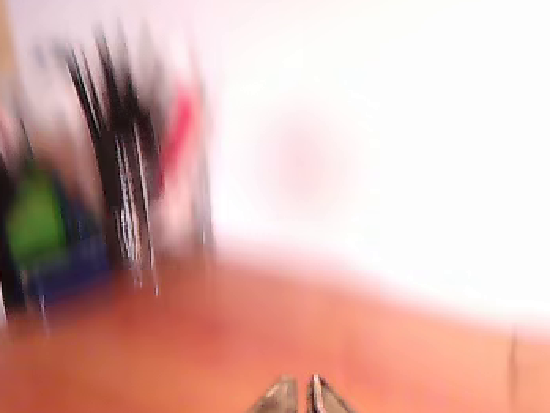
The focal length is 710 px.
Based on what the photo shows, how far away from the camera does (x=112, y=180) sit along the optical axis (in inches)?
36.42

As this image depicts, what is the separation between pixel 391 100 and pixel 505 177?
0.149 meters

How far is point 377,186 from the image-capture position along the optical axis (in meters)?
0.835

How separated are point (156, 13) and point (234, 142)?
0.198 meters

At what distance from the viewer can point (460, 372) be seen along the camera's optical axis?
68.7cm

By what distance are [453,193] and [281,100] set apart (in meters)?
0.242

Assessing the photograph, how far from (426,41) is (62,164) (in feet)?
1.560

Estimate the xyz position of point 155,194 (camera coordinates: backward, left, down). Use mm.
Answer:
(-965, 160, -16)

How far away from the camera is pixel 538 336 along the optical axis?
0.755m

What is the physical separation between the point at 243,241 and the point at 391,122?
29.4cm

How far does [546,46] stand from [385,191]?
0.777 feet

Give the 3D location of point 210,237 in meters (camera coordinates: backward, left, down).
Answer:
(-1.030, 0.093, 0.044)

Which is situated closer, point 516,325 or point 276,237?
point 516,325

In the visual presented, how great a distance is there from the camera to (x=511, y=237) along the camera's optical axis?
75.1 centimetres

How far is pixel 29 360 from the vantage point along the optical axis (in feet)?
2.409

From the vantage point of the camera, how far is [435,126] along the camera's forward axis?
0.769 m

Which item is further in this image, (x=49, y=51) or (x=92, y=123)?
(x=49, y=51)

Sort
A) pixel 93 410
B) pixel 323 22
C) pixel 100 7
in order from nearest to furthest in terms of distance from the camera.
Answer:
pixel 93 410 → pixel 323 22 → pixel 100 7

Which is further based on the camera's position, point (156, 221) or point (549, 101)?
point (156, 221)

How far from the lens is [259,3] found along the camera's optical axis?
0.863 metres

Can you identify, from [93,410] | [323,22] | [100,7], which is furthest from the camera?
[100,7]

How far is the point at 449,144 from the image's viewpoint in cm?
76.4

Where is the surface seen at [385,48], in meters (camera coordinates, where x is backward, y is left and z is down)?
(-0.779, -0.119, -0.170)
